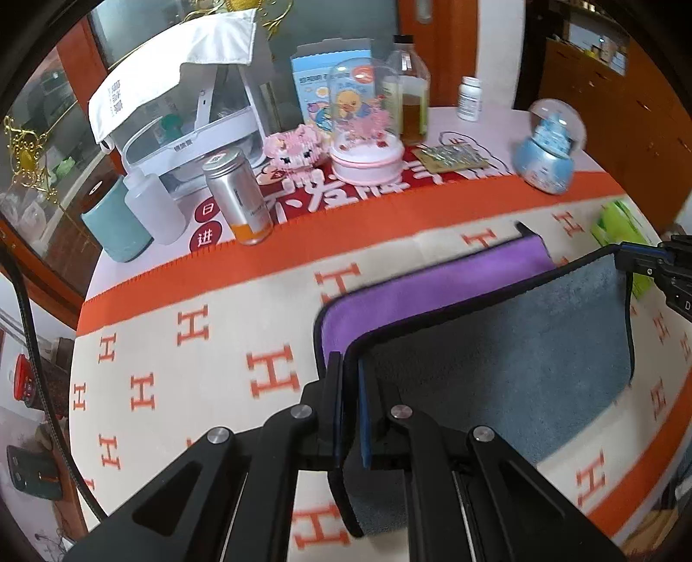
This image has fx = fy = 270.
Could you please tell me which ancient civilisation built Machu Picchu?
Machu Picchu was built by the Inca civilisation.
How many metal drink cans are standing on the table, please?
There is one metal drink can on the table.
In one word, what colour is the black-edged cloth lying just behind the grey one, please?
Purple
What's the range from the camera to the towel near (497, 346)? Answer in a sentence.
The range from the camera to the towel near (497, 346) is 16.1 centimetres.
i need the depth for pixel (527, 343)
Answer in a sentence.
The depth at pixel (527, 343) is 16.2 centimetres.
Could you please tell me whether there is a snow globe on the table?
Yes, there is a snow globe on the table.
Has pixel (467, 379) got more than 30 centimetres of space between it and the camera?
nope
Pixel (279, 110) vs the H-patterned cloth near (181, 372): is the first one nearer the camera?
nope
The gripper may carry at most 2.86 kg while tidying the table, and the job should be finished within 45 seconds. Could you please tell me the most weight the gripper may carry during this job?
The gripper may carry at most 2.86 kg.
